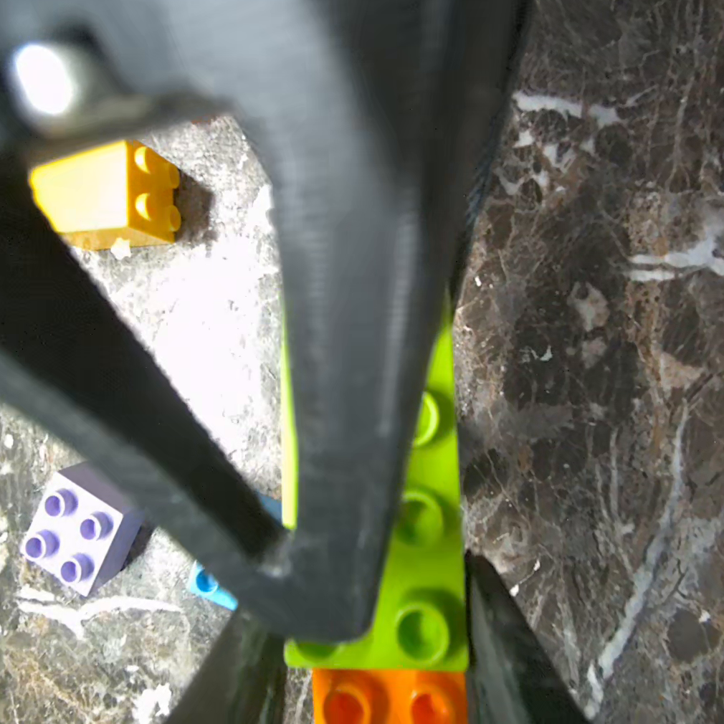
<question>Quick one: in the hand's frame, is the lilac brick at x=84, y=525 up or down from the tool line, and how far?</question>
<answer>0.057m down</answer>
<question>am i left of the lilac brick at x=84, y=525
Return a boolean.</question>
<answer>False</answer>
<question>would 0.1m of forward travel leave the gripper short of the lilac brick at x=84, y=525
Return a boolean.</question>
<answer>False</answer>
